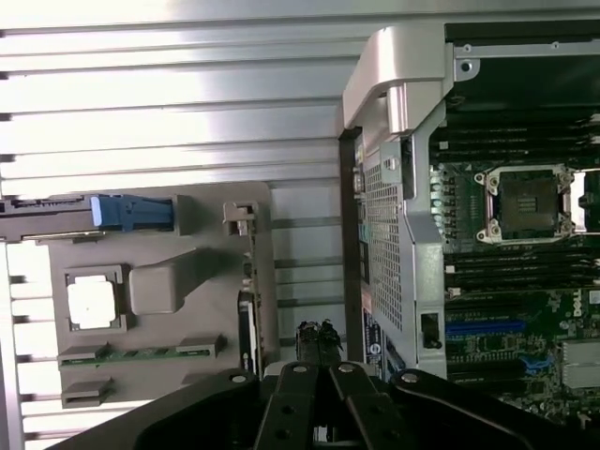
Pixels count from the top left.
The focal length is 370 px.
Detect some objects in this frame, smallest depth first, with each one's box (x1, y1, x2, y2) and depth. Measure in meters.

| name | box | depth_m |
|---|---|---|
| blue plastic clip | [90, 194, 174, 232] | 0.232 |
| blue plastic clip | [519, 354, 554, 375] | 0.351 |
| CPU processor chip | [475, 165, 574, 244] | 0.354 |
| green motherboard | [429, 111, 600, 423] | 0.354 |

